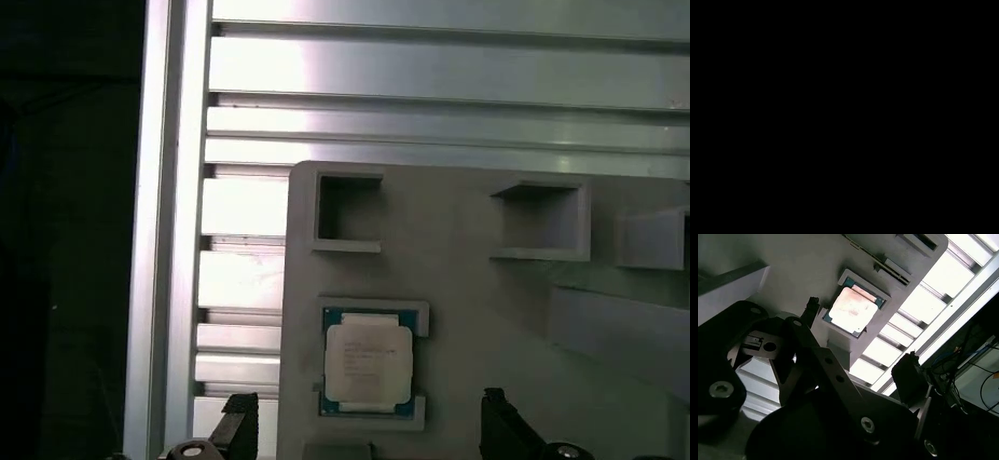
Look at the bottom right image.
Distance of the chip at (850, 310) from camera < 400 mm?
Yes
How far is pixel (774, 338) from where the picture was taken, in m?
0.096 m or so.
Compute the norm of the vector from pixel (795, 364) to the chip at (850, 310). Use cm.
Roughly 11.6 cm.
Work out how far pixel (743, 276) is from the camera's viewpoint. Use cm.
Looks like 15.2 cm.
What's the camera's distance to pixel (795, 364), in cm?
Approximately 9.8 cm.
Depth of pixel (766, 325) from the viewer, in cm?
Pixel (766, 325) sits about 9.7 cm away.
